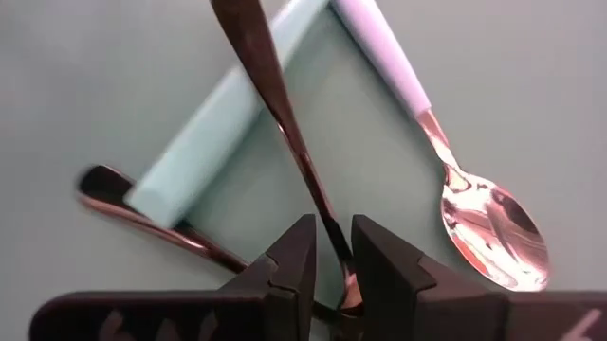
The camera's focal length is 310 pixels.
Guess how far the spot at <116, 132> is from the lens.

Maybe 119 mm.

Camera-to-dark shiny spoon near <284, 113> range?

The dark shiny spoon near <284, 113> sits about 108 mm away.

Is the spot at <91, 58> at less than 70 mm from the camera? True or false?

false

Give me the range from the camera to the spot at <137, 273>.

The camera is 115 mm from the spot at <137, 273>.

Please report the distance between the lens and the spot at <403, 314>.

It's 61 mm away.

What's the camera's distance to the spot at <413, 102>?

The camera is 112 mm from the spot at <413, 102>.

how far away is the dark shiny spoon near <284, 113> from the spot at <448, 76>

roughly 65 mm

